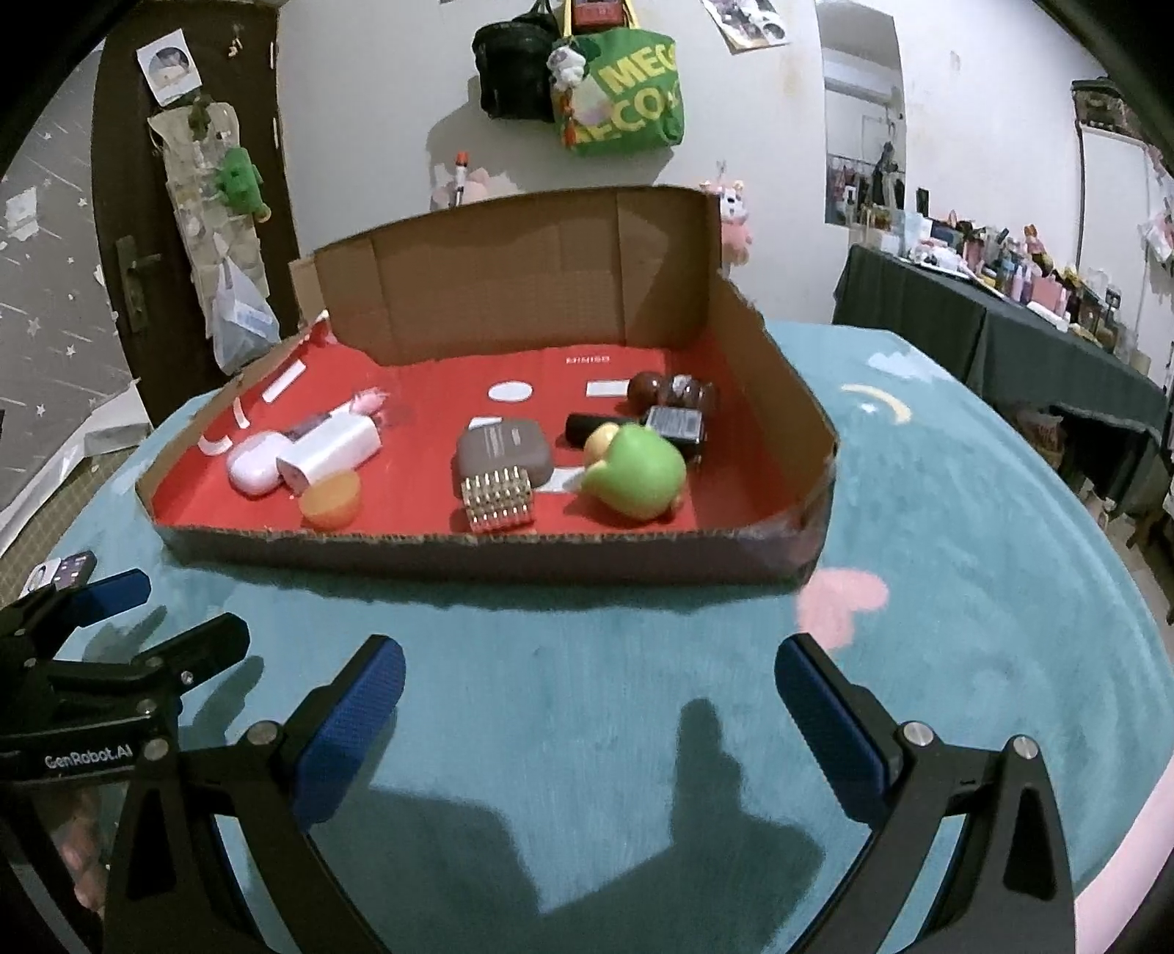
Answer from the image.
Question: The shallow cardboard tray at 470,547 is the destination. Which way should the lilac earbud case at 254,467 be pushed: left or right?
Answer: right

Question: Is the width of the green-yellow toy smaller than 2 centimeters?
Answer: no

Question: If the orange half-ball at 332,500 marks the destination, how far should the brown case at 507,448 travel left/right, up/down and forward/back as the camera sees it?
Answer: left: 9.0 centimeters, then down: 2.6 centimeters, then back: 1.9 centimeters

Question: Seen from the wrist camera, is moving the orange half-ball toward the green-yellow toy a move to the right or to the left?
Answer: right

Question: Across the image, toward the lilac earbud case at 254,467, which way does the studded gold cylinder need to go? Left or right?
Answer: left

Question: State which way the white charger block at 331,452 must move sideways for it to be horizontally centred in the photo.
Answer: right

